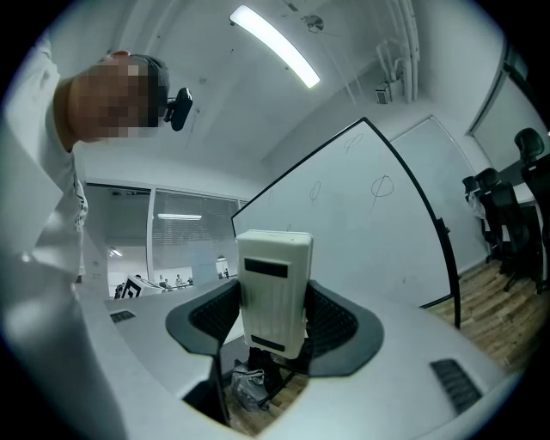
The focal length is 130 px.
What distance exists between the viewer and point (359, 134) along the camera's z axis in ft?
1.655

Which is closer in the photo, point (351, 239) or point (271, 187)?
point (351, 239)

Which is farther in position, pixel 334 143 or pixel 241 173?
pixel 241 173

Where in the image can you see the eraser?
(273, 290)

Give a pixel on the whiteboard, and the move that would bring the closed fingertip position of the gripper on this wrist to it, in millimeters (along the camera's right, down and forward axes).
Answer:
(360, 232), offset (374, 12, 395)

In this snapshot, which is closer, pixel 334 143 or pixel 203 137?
pixel 334 143

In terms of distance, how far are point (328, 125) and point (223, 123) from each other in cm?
202.0

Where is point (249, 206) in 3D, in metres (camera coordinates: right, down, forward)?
(-0.202, -0.084, 0.989)

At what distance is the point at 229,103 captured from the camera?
5.668 ft

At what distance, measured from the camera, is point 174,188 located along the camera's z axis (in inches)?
55.31

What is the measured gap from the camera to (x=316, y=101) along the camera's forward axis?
202.5 centimetres

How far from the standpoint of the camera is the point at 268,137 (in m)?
2.610

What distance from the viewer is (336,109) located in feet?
6.542

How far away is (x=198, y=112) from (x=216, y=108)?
1.069 feet

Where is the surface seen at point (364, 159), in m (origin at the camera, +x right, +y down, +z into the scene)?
(0.407, -0.266, 0.496)

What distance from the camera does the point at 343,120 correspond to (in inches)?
77.26

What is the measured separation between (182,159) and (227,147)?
1059 millimetres

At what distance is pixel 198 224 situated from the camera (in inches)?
61.81

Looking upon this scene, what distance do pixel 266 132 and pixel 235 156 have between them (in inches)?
33.50
